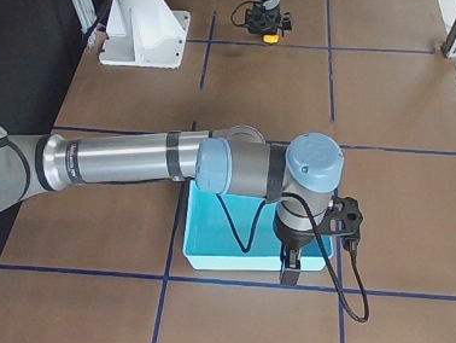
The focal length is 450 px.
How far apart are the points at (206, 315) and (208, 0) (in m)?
1.112
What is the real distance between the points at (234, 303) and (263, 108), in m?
0.576
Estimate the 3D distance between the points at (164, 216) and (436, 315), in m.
0.666
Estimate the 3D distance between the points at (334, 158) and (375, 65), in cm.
94.5
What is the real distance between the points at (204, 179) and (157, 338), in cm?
52.6
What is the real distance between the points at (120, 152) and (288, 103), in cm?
71.1
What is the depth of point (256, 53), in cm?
145.3
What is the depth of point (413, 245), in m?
1.072
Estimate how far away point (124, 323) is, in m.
0.968
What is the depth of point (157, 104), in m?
1.320
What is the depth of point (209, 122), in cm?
128.0
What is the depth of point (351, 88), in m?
1.364
